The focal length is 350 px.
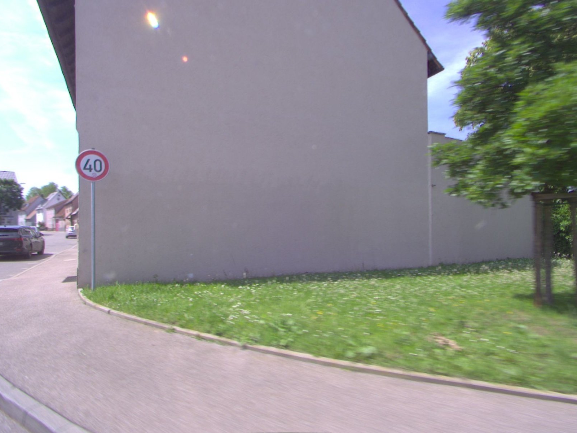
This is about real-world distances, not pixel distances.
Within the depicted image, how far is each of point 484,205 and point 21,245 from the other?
1728 centimetres

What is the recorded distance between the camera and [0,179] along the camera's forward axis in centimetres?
5265

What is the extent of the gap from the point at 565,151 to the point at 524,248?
45.0ft

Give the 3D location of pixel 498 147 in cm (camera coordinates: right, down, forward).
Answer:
(281, -88, 475)

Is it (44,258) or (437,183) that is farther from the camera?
(44,258)

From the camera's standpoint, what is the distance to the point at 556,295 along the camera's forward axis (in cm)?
552

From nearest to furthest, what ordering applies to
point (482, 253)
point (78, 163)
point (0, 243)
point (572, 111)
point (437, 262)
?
1. point (572, 111)
2. point (78, 163)
3. point (437, 262)
4. point (482, 253)
5. point (0, 243)

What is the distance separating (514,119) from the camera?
4805mm

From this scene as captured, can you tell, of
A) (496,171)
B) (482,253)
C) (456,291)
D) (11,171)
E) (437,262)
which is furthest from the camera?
(11,171)

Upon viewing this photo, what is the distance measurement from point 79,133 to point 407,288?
283 inches

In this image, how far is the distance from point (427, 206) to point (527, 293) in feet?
18.2

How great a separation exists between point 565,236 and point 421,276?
10632mm

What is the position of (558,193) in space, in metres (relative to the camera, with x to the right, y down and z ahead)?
(3.73, -0.31, 4.91)

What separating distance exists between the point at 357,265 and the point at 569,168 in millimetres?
6022

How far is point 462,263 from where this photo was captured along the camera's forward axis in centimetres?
1240

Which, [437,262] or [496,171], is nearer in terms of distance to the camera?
[496,171]

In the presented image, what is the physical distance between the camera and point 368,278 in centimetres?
840

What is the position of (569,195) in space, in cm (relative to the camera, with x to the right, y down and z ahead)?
(398, -29, 503)

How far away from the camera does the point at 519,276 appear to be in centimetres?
820

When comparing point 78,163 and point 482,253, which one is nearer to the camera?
point 78,163

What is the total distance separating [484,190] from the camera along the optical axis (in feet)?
16.6

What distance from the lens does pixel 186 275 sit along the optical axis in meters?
8.32

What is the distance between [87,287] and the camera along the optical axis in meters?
7.28
